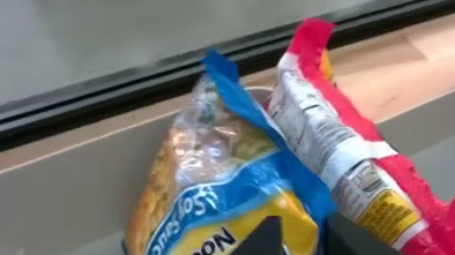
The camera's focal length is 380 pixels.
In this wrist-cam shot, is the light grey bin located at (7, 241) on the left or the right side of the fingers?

Going by the photo, left.

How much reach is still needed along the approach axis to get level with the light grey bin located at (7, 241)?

3.7 inches along the approach axis.

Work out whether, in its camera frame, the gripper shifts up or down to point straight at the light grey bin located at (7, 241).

Down, in the image.

